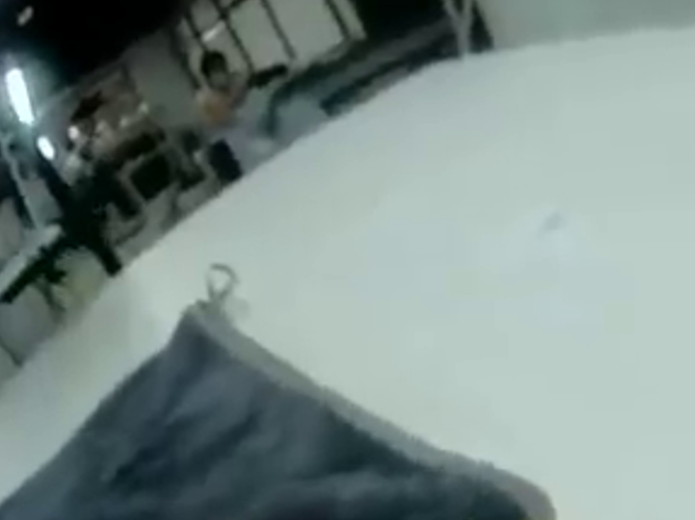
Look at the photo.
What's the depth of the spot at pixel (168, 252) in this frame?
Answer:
742 mm
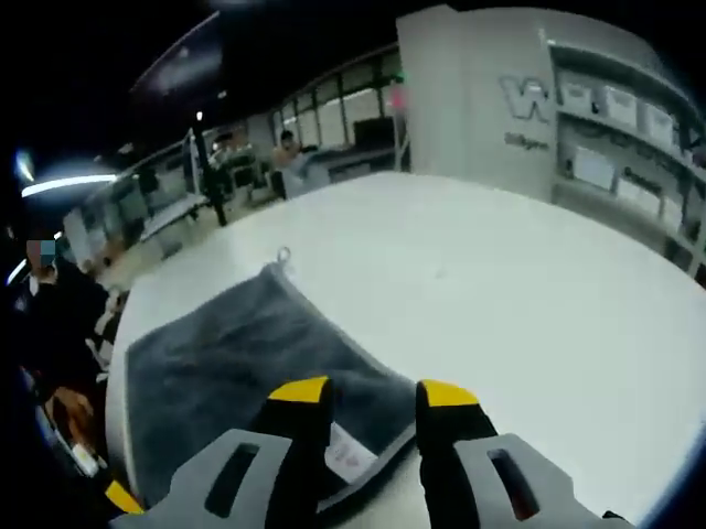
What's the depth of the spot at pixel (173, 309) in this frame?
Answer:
341 mm
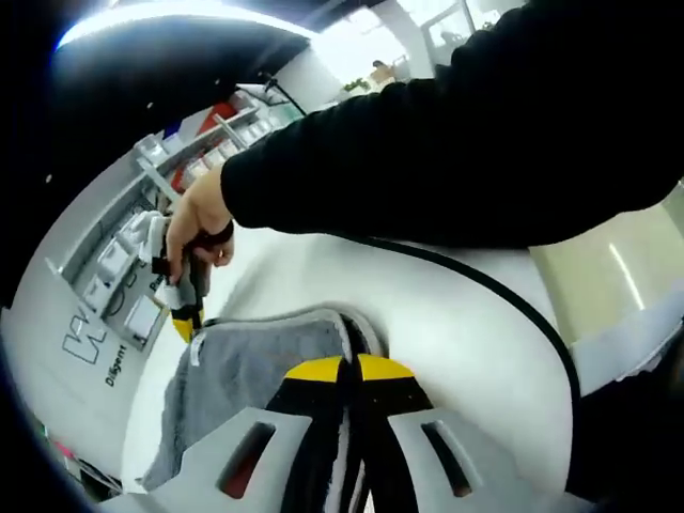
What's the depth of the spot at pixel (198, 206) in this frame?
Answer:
212 mm
